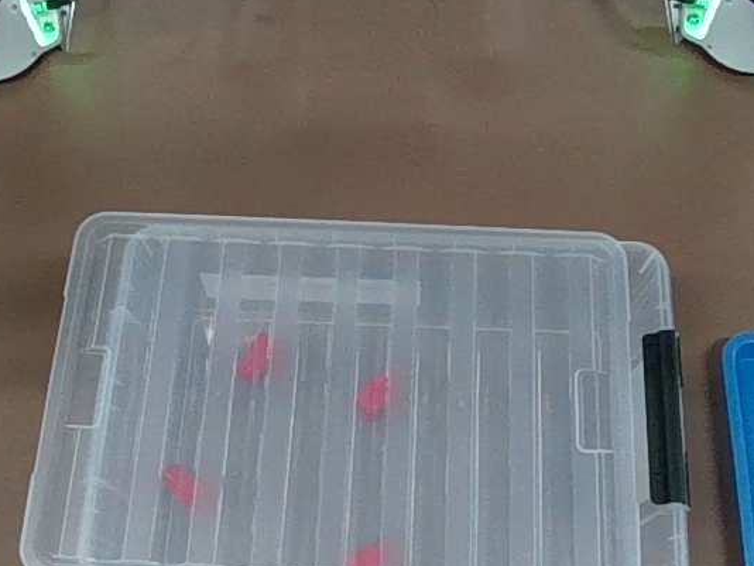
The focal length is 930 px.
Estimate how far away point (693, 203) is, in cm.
121.8
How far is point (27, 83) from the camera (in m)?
1.295
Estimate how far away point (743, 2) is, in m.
1.201
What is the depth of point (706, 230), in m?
1.203
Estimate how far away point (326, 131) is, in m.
1.256
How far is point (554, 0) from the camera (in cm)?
133.9
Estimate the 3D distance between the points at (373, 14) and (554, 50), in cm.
26.1
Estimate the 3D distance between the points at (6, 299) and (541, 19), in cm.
83.3
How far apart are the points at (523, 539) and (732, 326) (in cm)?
46.0
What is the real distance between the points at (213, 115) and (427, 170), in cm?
30.6
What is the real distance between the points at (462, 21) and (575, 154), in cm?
25.9
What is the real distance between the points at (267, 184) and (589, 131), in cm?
44.1
